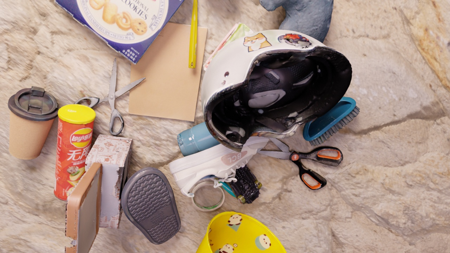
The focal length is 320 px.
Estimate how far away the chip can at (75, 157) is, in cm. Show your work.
Edges: (70, 104), (65, 200)
Physical size parallel to the image plane ≈ 21.1 cm
Size in pixels = √((70 - 65)² + (200 - 104)²) = 96 px
Distance from the camera = focal length × physical size / size in pixels = 320 × 21.1 / 96 = 70.3 cm
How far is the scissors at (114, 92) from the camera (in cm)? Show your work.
Edges: (115, 58), (76, 103)
Physical size parallel to the image plane ≈ 13.0 cm
Size in pixels = √((115 - 76)² + (103 - 58)²) = 60 px
Distance from the camera = focal length × physical size / size in pixels = 320 × 13.0 / 60 = 69.3 cm
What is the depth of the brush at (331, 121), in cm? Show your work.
Edges: (305, 139), (356, 103)
Physical size parallel to the image plane ≈ 14.7 cm
Size in pixels = √((356 - 305)² + (139 - 103)²) = 62 px
Distance from the camera = focal length × physical size / size in pixels = 320 × 14.7 / 62 = 75.9 cm
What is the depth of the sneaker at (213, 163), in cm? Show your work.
Edges: (173, 175), (269, 139)
Physical size parallel to the image plane ≈ 22.5 cm
Size in pixels = √((269 - 173)² + (175 - 139)²) = 103 px
Distance from the camera = focal length × physical size / size in pixels = 320 × 22.5 / 103 = 69.9 cm
